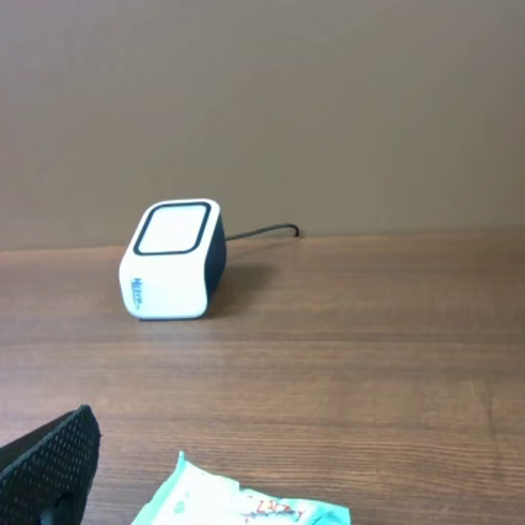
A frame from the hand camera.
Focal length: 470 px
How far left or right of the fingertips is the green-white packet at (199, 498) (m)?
0.07 m to the left
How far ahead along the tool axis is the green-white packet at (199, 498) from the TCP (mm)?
108 mm
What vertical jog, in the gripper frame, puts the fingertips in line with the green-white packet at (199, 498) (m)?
0.15 m down
